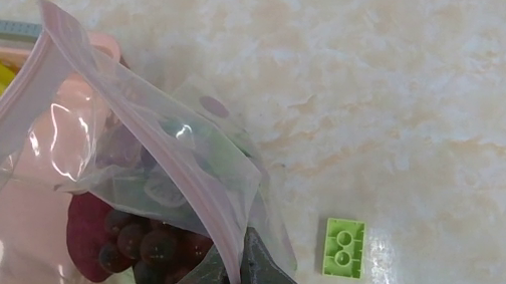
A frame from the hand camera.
- If only the right half of the picture were kept, would the green brick at pixel (343, 247) be cropped out?
[a] yes [b] no
- b
- To fix the centring error on the bag at pixel (26, 203), should the camera be rotated left or right?
[a] right [b] left
- b
- Sweeping your eyes across from the right edge, would the bag at pixel (26, 203) be seen after or before the midpoint?
[a] before [b] after
- b
